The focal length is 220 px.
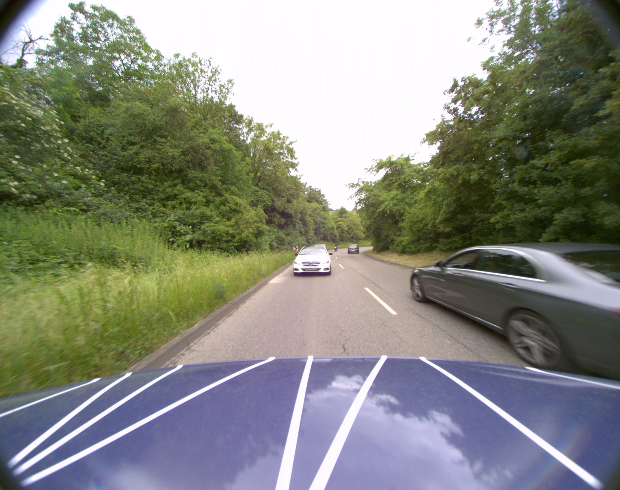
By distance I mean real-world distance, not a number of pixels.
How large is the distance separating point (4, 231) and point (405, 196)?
23673 millimetres

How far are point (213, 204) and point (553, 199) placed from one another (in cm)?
1462

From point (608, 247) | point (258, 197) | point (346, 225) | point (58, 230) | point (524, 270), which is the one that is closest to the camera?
point (524, 270)

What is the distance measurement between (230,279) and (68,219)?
6694 mm

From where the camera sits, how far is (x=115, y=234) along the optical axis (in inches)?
313

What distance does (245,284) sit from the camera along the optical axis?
7334mm

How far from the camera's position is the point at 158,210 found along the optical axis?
11.2 metres

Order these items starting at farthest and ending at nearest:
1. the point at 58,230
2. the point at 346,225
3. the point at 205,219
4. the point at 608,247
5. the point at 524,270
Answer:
the point at 346,225
the point at 205,219
the point at 58,230
the point at 608,247
the point at 524,270

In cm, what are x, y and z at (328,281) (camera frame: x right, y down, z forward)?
(78, 152, 988)

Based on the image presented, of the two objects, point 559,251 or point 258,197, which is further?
point 258,197

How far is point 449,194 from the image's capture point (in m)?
10.2

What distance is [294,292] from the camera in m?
7.53

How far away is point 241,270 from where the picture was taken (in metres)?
8.16

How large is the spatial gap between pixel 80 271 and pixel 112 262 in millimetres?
1785

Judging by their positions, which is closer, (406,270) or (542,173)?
(542,173)

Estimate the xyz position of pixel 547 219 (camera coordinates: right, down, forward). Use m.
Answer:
(6.72, -0.78, 6.20)

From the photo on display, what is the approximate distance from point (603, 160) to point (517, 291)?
15.9 ft

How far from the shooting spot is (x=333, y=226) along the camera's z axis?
5888cm

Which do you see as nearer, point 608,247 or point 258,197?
point 608,247

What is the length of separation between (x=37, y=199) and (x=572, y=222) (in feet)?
56.7

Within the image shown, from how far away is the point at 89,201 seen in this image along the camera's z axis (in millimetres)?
9311

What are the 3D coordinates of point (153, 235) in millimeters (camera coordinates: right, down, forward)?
(-7261, -552, 10023)

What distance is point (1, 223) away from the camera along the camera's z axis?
6665mm
